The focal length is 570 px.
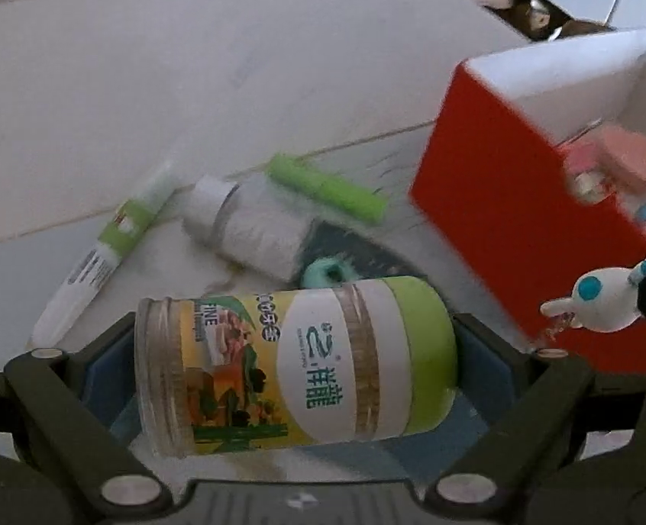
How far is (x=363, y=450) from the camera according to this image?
0.866 feet

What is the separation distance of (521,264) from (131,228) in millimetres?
217

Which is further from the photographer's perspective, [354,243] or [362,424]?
[354,243]

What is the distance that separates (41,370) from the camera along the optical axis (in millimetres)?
94

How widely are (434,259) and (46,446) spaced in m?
0.297

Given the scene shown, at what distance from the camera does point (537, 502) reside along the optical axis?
0.058 meters

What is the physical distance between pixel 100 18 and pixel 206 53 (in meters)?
0.111

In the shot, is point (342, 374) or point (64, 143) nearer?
point (342, 374)

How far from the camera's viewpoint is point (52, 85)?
15.09 inches

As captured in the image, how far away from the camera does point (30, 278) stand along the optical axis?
0.285m

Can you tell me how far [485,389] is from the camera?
119 mm

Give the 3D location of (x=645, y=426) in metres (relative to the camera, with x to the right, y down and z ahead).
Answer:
(0.046, 0.025, 0.070)

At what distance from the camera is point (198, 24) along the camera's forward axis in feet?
1.521

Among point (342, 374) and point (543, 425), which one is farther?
point (342, 374)

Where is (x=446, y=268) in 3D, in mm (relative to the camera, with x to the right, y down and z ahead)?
(75, 4, 345)

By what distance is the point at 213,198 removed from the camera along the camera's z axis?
299 millimetres

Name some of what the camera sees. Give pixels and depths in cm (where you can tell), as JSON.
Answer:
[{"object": "white-and-green tube", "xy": [108, 242], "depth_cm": 29.0}, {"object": "small clear bottle", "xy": [245, 223]}, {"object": "teal ring", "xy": [329, 272]}, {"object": "clear jar", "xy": [298, 364]}, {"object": "green stick", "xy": [329, 188], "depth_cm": 35.2}, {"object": "red box", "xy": [505, 227], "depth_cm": 31.2}]

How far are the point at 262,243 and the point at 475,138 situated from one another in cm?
13.2
